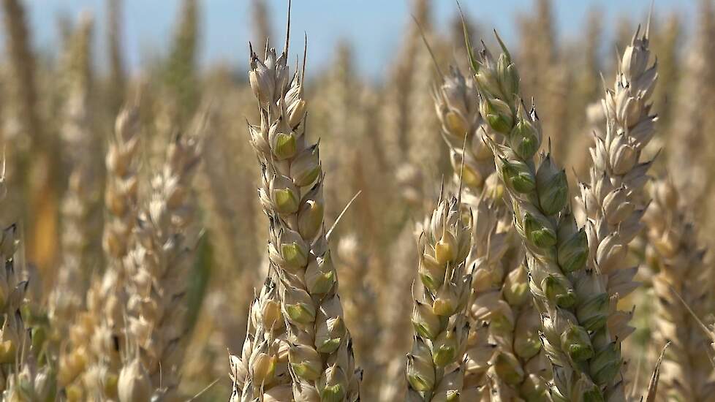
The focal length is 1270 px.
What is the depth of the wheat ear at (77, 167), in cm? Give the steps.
Edge pixels: (85, 14), (67, 324)
Real size: about 11.9 cm
Size in the image = sqrt((85 - 67)^2 + (324 - 14)^2) = 311 px
Distance from the camera = focal length * real size / size in the image = 1270 * 11.9 / 311 = 48.6 cm
